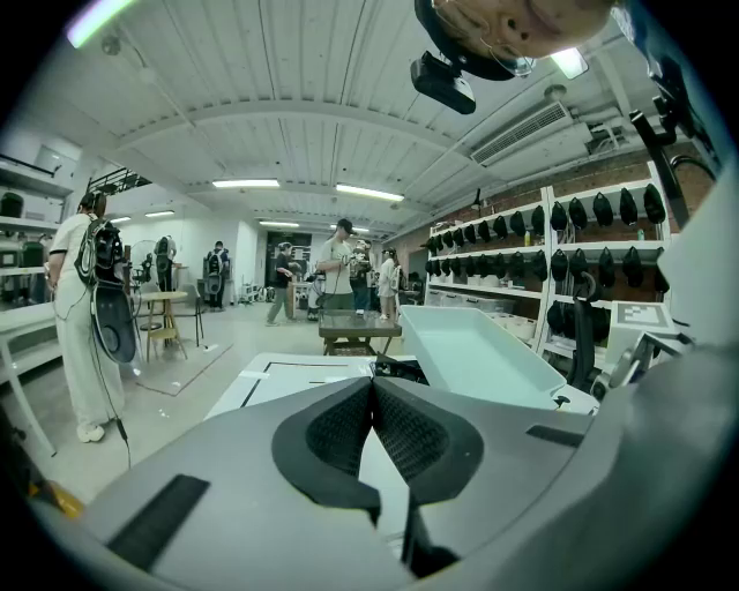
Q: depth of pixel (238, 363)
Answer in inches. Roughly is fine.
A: 69 inches.
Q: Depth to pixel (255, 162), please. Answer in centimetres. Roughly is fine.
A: Approximately 249 centimetres.
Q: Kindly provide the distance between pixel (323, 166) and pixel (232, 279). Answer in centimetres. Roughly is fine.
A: That's roughly 402 centimetres.
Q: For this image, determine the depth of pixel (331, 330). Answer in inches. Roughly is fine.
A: That's 49 inches.
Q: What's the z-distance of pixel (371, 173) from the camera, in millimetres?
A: 3052 millimetres.
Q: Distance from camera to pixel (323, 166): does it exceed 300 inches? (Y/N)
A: N.
